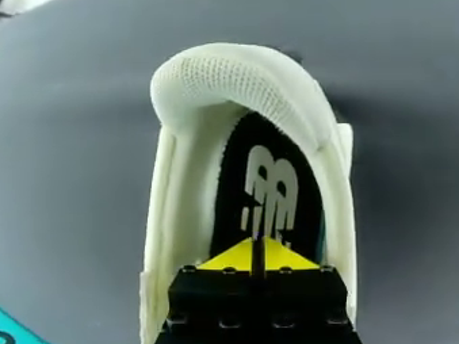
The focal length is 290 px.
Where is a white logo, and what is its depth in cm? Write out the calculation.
Pixel: (270, 178)
Edges: (245, 191), (296, 196)
Size in pixels = √((296 - 245)² + (196 - 191)²) = 51 px
True size ≈ 2.4 cm
Distance = focal length · true size / size in pixels = 290 · 2.4 / 51 = 13.6 cm
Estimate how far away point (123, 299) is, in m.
0.18
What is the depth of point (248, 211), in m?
0.13
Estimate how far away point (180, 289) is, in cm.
7.3
